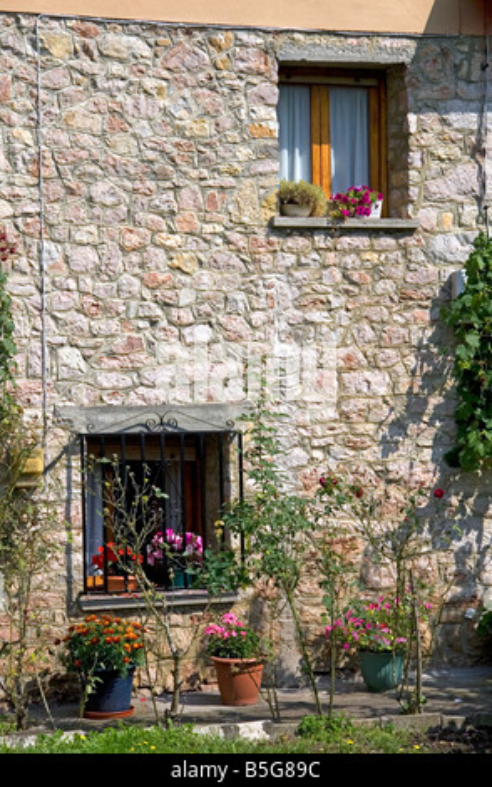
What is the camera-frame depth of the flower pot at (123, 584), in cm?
817.2
